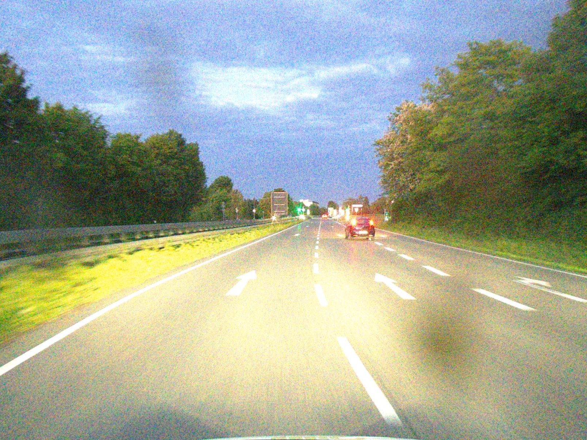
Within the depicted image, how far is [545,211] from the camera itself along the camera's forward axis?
33.2 m

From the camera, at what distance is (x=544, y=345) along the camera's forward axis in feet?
23.9

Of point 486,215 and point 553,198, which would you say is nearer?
point 553,198

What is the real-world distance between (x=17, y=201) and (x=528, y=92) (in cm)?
3094

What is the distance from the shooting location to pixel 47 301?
8.57 meters

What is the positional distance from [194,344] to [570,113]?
96.6ft

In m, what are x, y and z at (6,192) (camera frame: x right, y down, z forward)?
(-18.07, -1.64, 37.00)

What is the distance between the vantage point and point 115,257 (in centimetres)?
1447

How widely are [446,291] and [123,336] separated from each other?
746cm

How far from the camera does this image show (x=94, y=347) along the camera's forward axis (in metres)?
6.67

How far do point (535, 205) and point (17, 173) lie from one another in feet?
104

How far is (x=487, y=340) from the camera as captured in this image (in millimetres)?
7613

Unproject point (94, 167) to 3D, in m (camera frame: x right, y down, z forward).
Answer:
(-15.81, -3.99, 46.78)

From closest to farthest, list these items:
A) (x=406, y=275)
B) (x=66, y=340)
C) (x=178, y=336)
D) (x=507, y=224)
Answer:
(x=66, y=340)
(x=178, y=336)
(x=406, y=275)
(x=507, y=224)

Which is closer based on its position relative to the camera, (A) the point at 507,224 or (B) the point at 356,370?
(B) the point at 356,370

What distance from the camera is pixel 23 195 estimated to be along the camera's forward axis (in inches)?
1576

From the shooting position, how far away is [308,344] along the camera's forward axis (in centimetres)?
710

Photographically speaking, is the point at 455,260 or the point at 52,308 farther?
the point at 455,260

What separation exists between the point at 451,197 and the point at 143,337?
52.5m

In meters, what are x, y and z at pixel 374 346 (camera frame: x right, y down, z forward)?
(0.97, 1.45, 7.17)

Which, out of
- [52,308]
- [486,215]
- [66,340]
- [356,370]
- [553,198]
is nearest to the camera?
[356,370]

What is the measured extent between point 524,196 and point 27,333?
29.7 m

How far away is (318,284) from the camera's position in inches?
528
